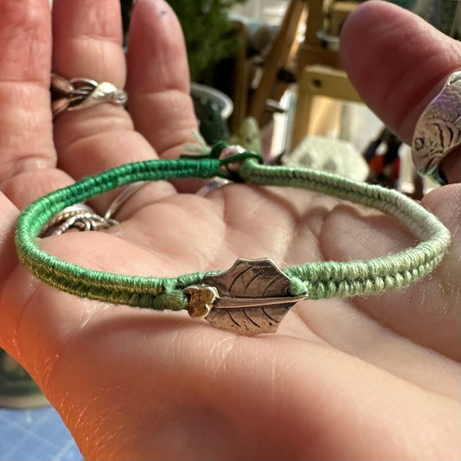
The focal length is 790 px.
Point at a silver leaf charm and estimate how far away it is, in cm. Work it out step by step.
Location: (244, 297)
Endpoints: (188, 303), (306, 294)
Apparent span = sqrt((306 - 188)^2 + (303 - 294)^2) = 118 px
True span: about 1.8 cm
Depth = focal length * true span / apparent span = 790 * 1.8 / 118 = 12.1 cm
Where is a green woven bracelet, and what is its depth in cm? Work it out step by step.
Location: (244, 278)
Endpoints: (19, 247), (444, 251)
Apparent span = sqrt((444 - 19)^2 + (251 - 247)^2) = 425 px
True span: about 6.7 cm
Depth = focal length * true span / apparent span = 790 * 6.7 / 425 = 12.5 cm
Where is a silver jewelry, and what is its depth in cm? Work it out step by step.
Location: (82, 93)
Endpoints: (51, 93), (126, 94)
Apparent span = sqrt((126 - 51)^2 + (94 - 93)^2) = 75 px
True span: about 1.7 cm
Depth = focal length * true span / apparent span = 790 * 1.7 / 75 = 17.9 cm
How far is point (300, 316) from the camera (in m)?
0.134
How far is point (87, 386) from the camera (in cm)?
11.7
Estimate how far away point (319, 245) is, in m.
0.153
